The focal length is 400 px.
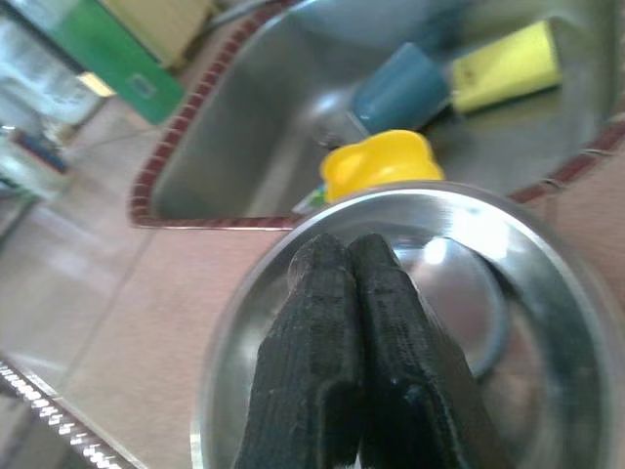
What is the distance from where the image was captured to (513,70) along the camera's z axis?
38.6 centimetres

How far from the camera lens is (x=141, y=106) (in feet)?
1.487

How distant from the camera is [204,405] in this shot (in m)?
0.162

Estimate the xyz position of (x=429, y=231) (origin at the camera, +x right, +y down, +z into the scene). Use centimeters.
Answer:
(5.0, 0.1, 16.5)

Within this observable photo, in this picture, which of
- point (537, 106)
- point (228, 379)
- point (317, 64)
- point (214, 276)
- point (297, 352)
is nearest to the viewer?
point (297, 352)

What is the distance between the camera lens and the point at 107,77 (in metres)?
0.427

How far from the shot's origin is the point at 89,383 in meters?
0.275

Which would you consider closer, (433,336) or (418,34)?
(433,336)

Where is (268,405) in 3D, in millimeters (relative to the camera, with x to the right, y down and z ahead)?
(-6, 25, 56)

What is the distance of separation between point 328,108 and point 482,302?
44.1 centimetres

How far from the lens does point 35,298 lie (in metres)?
0.411

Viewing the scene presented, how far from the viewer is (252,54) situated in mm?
505

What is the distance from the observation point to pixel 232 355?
174 millimetres

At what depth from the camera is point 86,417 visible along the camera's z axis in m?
0.256

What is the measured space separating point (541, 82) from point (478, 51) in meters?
0.081

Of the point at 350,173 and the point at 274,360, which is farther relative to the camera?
the point at 350,173

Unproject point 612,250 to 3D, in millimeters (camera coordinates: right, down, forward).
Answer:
(108, 8, 139)

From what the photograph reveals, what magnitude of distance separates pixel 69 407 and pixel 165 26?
1.471 feet

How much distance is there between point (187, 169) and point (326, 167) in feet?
0.522

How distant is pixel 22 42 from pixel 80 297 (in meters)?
0.516

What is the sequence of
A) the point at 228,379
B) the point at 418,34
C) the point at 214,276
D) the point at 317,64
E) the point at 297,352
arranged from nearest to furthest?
1. the point at 297,352
2. the point at 228,379
3. the point at 214,276
4. the point at 418,34
5. the point at 317,64

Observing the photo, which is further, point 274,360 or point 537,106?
point 537,106

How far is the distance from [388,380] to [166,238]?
0.974 feet
